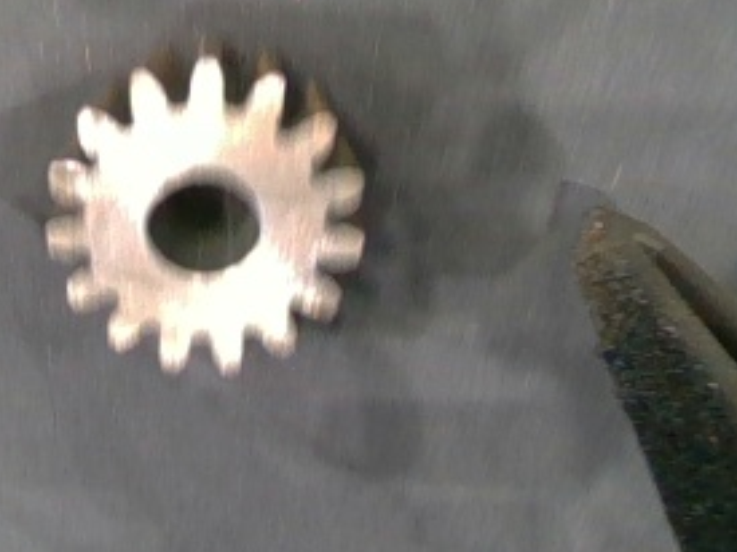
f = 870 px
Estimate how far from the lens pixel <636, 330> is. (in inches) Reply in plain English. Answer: Pixel <636, 330> has a depth from the camera of 5 inches.
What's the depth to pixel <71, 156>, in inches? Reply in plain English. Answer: Seen from the camera, pixel <71, 156> lies at a depth of 5 inches.
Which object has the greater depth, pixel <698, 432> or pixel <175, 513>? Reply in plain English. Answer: Between pixel <698, 432> and pixel <175, 513>, the one lying at greater depth is pixel <175, 513>.
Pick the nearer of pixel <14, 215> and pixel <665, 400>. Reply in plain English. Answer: Comparing pixel <14, 215> and pixel <665, 400>, the smaller distance from the camera belongs to pixel <665, 400>.
